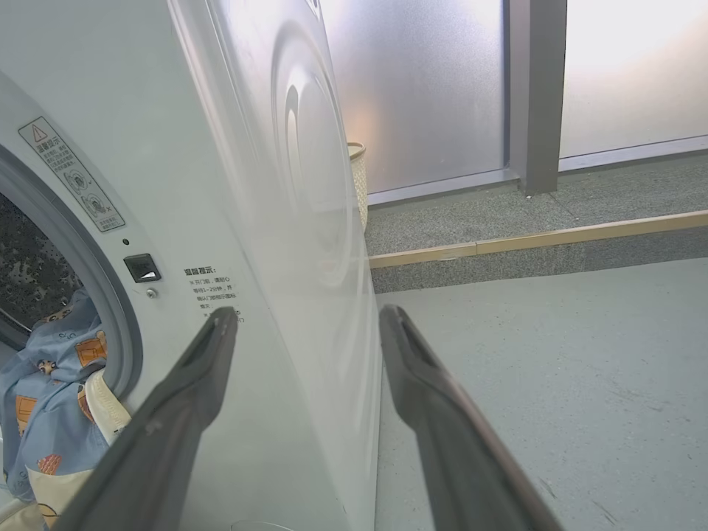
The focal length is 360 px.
Q1. Estimate the camera's range to the surface at [467, 98].
A1. 106.9 centimeters

Q2. Does the surface at [150, 142] or the surface at [494, 75] sit farther from the camera?
A2. the surface at [494, 75]

Q3. I want to know how far the surface at [256, 76] is from the camera.
A3. 24.7 centimeters

Q4. How far is the surface at [627, 294] from me, looking through this camera?
A4. 85.3 centimeters

Q5. Compare the depth of the surface at [293, 67] and the surface at [257, 389]; which is closer to the camera?
A5. the surface at [257, 389]

